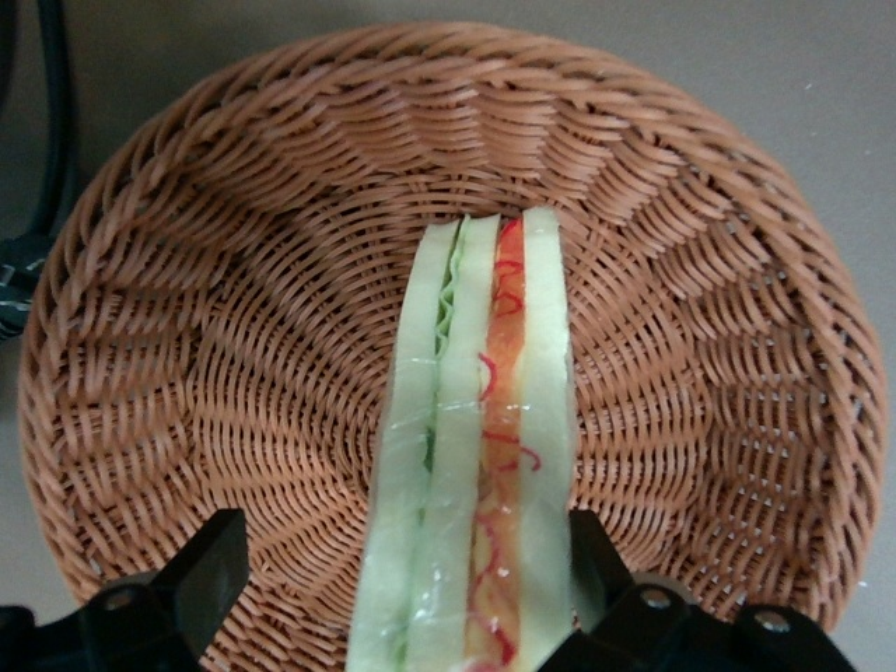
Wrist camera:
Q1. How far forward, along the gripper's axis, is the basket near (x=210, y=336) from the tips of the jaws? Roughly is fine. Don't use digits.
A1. Seven centimetres

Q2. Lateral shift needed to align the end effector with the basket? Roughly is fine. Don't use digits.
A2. Left by nine centimetres

